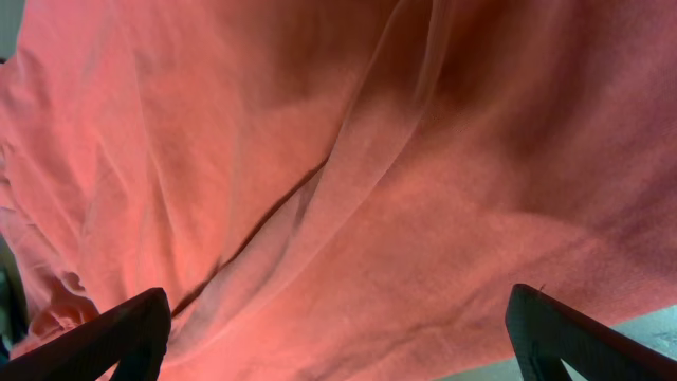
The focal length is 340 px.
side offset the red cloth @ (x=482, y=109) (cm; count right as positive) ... 5.0
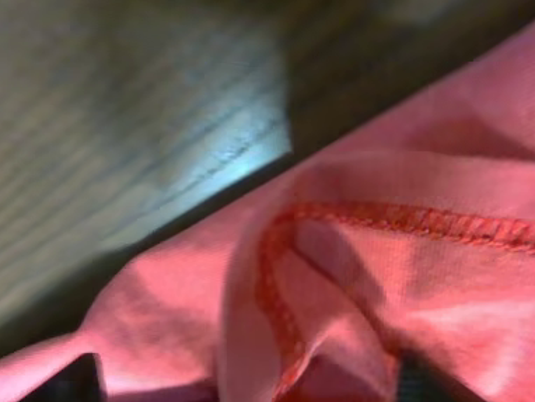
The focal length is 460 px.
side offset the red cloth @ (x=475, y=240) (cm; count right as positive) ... 5.7
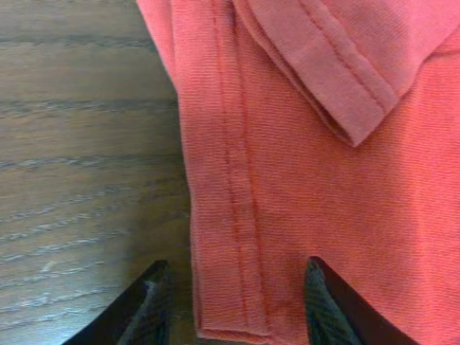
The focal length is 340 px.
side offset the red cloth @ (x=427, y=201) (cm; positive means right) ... 5.8
